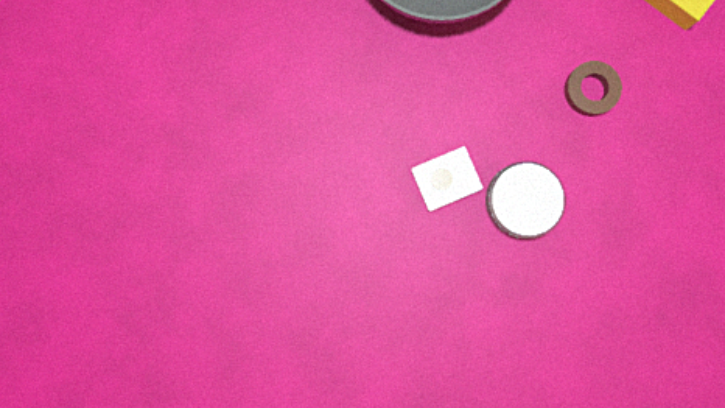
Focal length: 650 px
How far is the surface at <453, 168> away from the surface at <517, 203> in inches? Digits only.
3.2

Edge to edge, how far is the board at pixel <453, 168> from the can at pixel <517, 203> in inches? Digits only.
0.2

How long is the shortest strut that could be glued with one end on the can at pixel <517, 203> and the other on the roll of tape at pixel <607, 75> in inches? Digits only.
3.1

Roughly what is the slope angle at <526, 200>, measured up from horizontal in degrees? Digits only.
0

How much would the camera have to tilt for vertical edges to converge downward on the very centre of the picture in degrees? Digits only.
4

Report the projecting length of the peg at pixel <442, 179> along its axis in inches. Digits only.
0.4

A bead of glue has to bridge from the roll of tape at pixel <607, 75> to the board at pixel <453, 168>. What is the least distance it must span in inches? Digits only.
5.2

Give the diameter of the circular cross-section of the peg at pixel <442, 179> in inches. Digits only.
1.0

